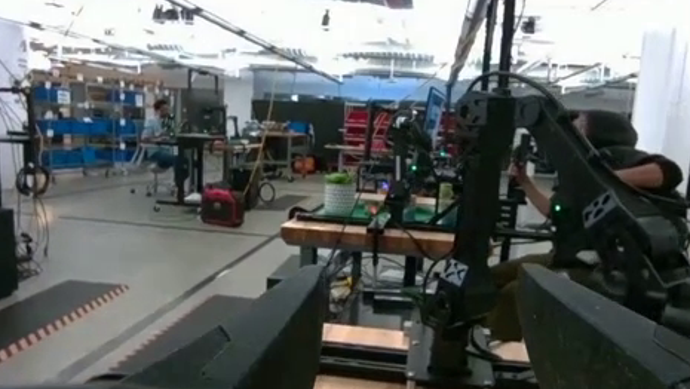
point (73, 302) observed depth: 10.6 ft
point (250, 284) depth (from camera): 12.0 ft
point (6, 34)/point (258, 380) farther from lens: point (6, 34)
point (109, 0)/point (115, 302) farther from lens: point (109, 0)
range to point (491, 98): 1.9 ft
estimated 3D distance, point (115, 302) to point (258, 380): 11.7 ft
